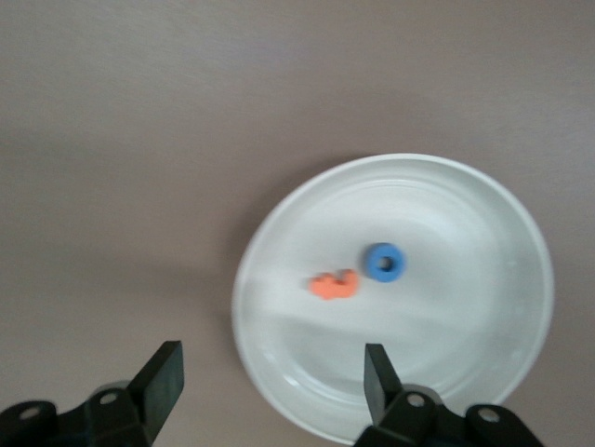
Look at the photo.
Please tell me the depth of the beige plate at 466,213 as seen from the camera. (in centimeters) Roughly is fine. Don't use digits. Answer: twenty-three centimetres
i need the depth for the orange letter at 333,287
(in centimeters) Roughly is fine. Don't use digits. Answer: twenty-four centimetres
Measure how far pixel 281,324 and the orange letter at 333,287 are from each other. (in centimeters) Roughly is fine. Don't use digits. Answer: four centimetres
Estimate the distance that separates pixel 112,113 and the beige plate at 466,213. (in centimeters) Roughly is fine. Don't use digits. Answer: twenty-three centimetres
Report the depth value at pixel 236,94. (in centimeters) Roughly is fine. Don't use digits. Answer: twenty-two centimetres
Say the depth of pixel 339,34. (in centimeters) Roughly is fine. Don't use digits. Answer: twenty-one centimetres
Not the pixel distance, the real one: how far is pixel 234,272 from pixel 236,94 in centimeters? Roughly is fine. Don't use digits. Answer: eleven centimetres
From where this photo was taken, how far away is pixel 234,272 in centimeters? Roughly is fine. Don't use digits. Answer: twenty-four centimetres
